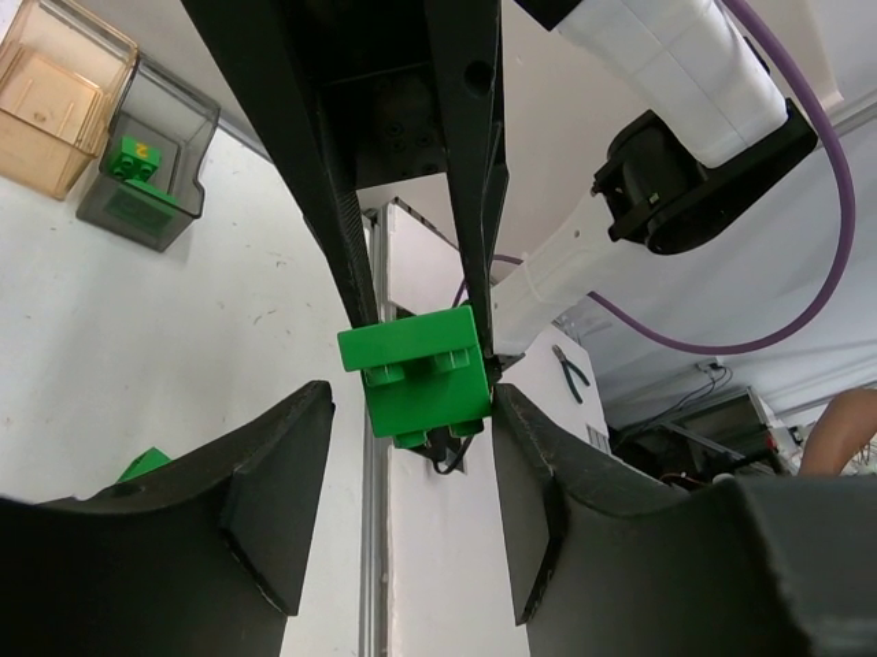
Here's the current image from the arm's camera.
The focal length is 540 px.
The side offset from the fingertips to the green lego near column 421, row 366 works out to 4 mm right.
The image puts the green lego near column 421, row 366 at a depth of 133 mm.
